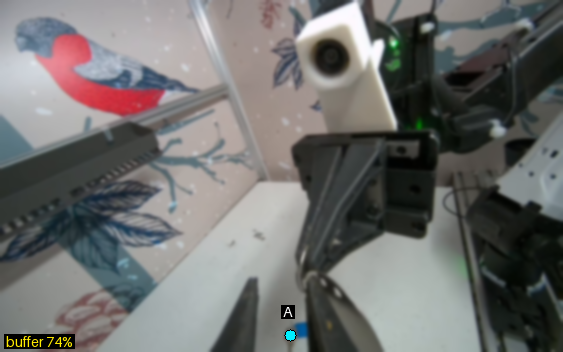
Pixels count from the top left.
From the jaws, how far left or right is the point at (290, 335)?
Right 0.9 inches.
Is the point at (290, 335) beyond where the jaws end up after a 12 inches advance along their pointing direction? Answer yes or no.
No.
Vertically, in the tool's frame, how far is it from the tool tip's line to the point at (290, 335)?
Down 12.9 inches.
